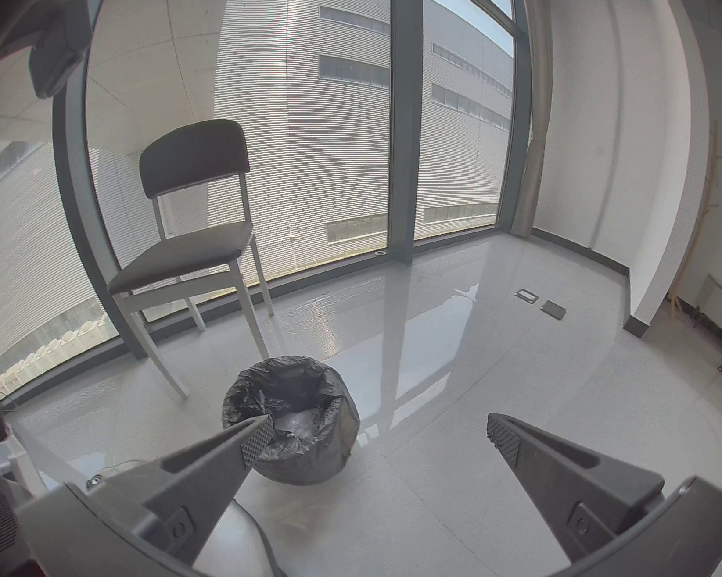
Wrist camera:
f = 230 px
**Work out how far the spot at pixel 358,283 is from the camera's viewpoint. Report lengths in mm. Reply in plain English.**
The depth of the spot at pixel 358,283 is 1204 mm.

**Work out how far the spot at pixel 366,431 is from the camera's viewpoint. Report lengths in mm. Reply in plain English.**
The depth of the spot at pixel 366,431 is 539 mm.

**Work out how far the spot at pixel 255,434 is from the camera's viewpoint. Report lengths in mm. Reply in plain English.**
The depth of the spot at pixel 255,434 is 77 mm.

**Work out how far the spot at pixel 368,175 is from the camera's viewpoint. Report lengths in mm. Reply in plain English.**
The depth of the spot at pixel 368,175 is 1197 mm.

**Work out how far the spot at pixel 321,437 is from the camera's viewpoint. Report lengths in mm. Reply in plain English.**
The depth of the spot at pixel 321,437 is 335 mm.

